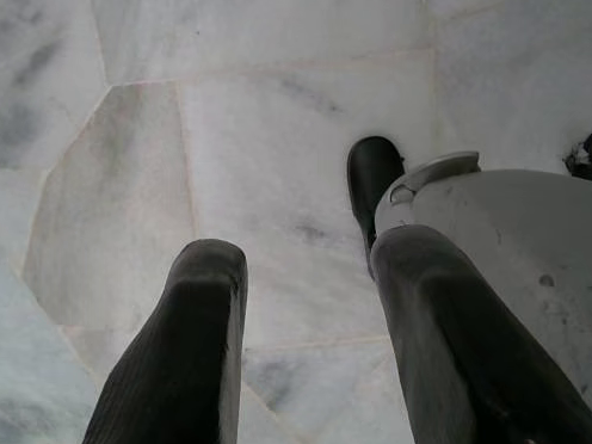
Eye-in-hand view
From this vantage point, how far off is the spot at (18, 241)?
That's 25.3 in.
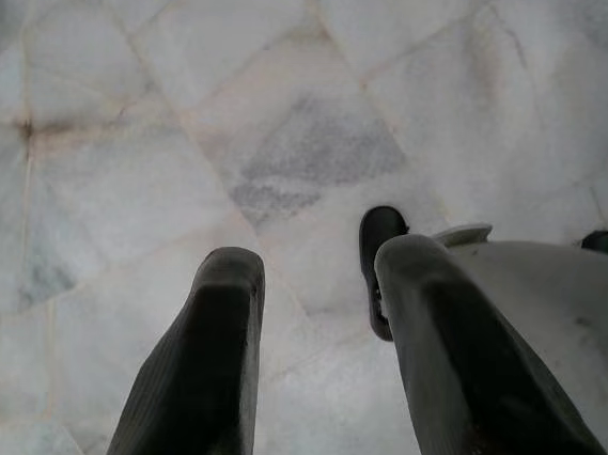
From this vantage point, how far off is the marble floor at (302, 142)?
That's 25.0 in.
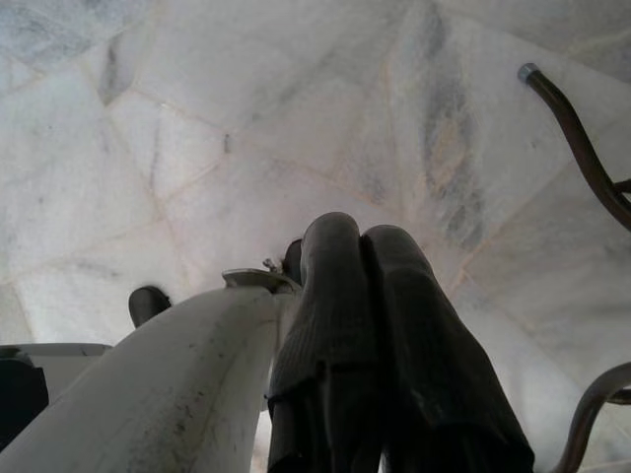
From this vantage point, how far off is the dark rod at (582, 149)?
That's 22.3 in.
